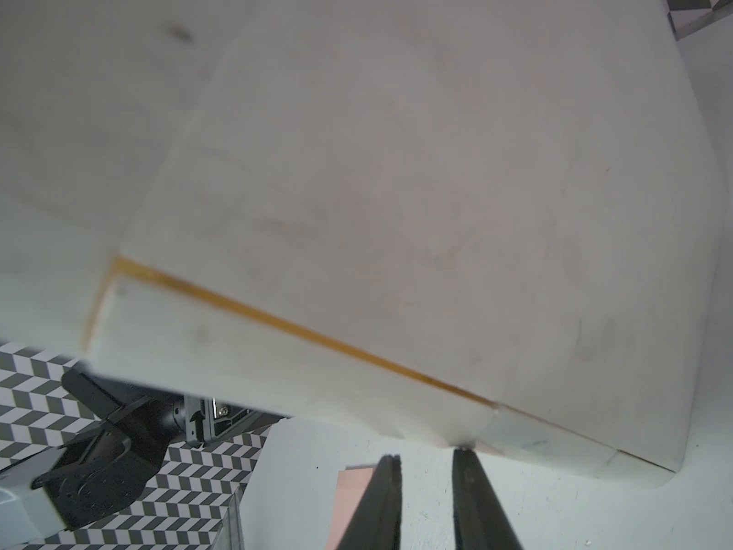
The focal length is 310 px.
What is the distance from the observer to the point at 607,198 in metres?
0.09

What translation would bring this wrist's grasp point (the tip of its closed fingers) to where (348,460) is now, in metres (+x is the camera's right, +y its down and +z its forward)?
(-0.034, 0.147, 0.262)

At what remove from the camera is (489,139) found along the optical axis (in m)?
0.06

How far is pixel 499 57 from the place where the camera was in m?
0.06

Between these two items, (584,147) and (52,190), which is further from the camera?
(584,147)

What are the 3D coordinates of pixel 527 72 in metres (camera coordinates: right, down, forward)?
(0.036, -0.042, 0.066)

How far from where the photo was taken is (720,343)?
0.14m

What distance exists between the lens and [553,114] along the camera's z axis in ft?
0.24

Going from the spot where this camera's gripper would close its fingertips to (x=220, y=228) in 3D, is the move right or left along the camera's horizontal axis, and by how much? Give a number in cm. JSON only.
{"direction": "left", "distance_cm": 3.6}

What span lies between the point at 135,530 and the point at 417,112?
2.830ft

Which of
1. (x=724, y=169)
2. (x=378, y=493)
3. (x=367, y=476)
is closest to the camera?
(x=378, y=493)

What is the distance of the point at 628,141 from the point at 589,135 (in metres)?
0.03

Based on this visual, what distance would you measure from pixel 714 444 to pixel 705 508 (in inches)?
1.07

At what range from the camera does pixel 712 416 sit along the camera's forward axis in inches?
5.12

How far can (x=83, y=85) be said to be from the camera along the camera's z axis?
0.04 metres

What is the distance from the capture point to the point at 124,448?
0.33 meters

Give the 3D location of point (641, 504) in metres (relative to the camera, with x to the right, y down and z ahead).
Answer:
(0.141, 0.110, 0.138)

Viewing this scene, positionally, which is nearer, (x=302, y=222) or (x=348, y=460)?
(x=302, y=222)

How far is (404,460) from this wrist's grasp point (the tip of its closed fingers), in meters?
0.22

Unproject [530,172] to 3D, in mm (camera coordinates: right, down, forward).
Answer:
(39, -23, 69)

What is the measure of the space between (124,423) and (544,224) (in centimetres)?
41.4

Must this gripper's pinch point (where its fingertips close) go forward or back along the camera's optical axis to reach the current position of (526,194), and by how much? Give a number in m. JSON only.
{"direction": "back", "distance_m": 0.022}

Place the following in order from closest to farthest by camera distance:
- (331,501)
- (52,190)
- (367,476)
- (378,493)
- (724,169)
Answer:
(52,190) < (378,493) < (724,169) < (367,476) < (331,501)

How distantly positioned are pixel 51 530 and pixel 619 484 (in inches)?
18.70

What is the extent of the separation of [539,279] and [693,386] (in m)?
0.15

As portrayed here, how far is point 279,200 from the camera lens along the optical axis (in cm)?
4.8

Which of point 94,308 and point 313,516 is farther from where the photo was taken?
point 313,516
